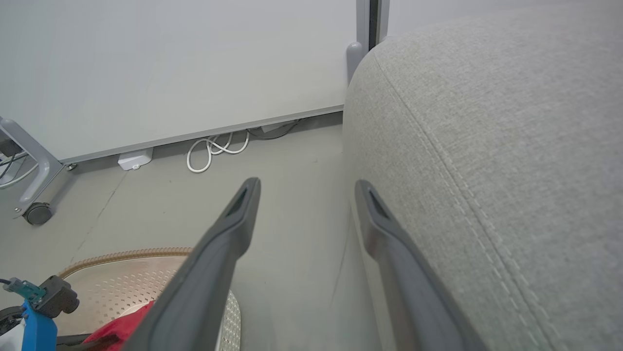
What distance is there between the surface at (x=325, y=36) and the surface at (x=429, y=74)?
Answer: ~42.1 cm
What distance is there between the seat at (x=511, y=171) and the surface at (x=545, y=116)?
Answer: ~4.6 cm
What distance is there between the surface at (x=343, y=89) and the surface at (x=70, y=83)?
Answer: ~68.2 cm
